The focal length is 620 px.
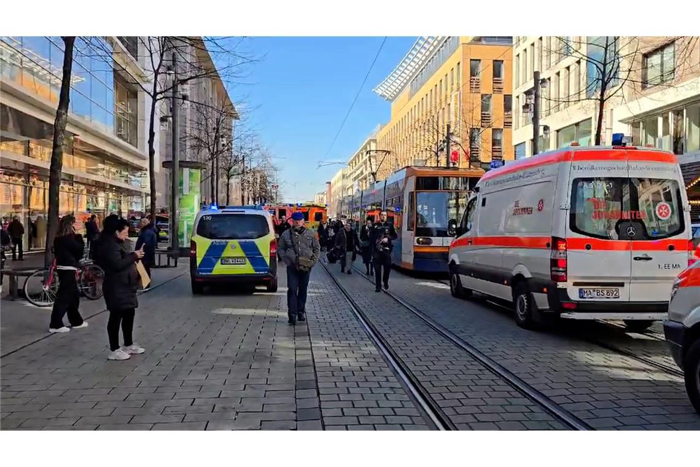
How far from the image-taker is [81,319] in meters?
9.37

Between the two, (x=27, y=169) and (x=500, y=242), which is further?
(x=27, y=169)

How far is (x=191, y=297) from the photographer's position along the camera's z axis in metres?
13.2

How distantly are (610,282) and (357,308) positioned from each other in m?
4.67

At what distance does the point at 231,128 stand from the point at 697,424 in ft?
115

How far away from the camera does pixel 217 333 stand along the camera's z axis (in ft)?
28.9

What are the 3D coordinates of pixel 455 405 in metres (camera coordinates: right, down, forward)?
(0.92, 1.50, 5.36)

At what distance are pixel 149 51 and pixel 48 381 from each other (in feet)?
46.1

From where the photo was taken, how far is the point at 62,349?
7.79 m

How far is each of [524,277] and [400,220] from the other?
9.71m

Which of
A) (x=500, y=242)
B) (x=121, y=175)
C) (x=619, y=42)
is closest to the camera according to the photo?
(x=500, y=242)

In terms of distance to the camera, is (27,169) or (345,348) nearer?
(345,348)

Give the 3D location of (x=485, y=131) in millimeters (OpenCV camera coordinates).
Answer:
(12663, -9505, 57625)

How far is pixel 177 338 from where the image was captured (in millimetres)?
8477

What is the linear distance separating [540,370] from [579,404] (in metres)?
1.21

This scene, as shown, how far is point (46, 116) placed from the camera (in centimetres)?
2314

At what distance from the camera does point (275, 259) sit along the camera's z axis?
43.1 feet

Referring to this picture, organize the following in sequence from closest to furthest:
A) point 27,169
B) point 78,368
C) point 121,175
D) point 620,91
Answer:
point 78,368
point 27,169
point 620,91
point 121,175

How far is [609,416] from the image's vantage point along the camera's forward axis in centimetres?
509

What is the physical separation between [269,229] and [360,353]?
6.23 metres

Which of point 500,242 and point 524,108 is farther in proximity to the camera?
point 524,108

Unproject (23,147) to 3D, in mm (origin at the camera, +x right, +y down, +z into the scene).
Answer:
(-12423, -3261, 23453)

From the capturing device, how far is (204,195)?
66188mm
